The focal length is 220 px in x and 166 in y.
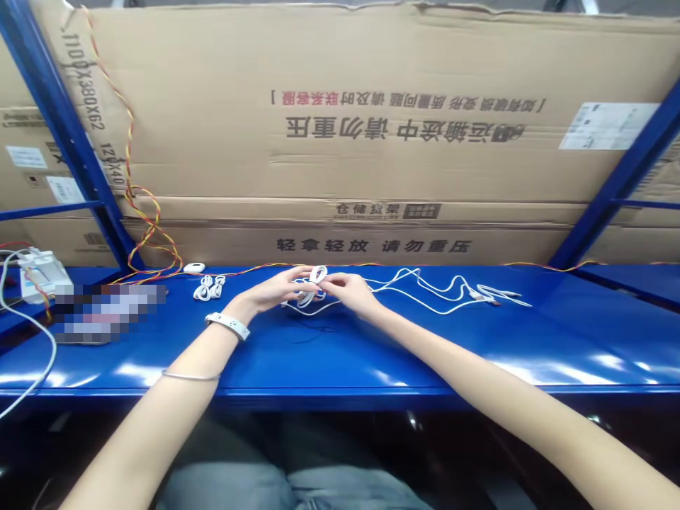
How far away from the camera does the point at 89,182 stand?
387mm

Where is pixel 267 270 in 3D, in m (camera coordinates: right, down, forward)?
(-0.190, 0.052, 0.560)

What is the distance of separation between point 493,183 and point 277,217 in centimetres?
48.1

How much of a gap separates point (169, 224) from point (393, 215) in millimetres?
528

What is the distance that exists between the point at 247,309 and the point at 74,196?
57.0 cm

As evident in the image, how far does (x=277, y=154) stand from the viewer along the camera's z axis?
1.381ft

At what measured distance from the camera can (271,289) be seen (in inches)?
12.77

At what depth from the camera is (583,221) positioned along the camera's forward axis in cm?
67.1

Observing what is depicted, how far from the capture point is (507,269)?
0.699 m

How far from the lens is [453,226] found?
1.975ft

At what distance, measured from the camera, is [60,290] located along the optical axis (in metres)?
0.355

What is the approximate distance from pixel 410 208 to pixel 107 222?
27.53 inches

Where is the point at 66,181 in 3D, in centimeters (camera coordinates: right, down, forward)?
(-60.8, -21.8, 39.9)

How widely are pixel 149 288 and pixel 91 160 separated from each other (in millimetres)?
369

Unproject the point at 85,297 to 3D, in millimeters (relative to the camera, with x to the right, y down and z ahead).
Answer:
(-556, 126, 402)

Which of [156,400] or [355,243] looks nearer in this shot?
[156,400]

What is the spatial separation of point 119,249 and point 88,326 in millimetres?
282

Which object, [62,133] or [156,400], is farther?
[62,133]

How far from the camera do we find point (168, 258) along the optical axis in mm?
516

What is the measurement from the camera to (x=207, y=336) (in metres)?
0.253
